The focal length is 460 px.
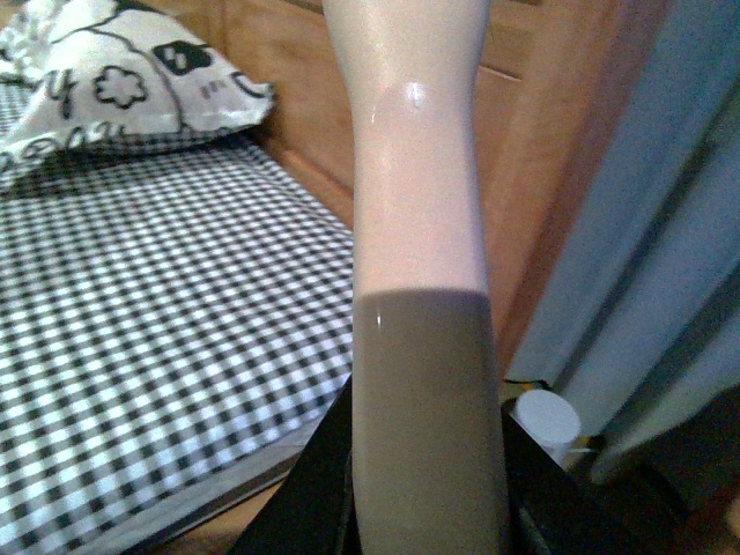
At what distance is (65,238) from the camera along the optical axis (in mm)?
567

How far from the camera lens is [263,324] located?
487 mm

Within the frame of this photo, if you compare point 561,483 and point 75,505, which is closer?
point 561,483

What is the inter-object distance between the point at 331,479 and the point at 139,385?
40.7 cm

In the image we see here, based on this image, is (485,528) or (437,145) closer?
(485,528)

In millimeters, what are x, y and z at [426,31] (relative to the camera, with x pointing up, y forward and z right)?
(51, 93, 11)

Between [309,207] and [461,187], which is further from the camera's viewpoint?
[309,207]

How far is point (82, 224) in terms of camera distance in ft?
1.95

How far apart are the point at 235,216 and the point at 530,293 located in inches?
16.20

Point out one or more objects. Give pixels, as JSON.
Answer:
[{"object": "blue curtain", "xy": [648, 231]}]

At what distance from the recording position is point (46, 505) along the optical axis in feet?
1.09

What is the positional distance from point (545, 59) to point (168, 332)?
0.42 metres

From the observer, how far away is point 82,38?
25.78 inches

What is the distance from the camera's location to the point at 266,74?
0.73 metres

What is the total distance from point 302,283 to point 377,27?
0.46 metres

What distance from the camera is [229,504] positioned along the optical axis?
13.91 inches

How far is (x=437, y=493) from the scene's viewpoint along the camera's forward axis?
6.6cm

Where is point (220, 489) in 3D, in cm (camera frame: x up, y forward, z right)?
(-16.3, 35.9, -11.7)
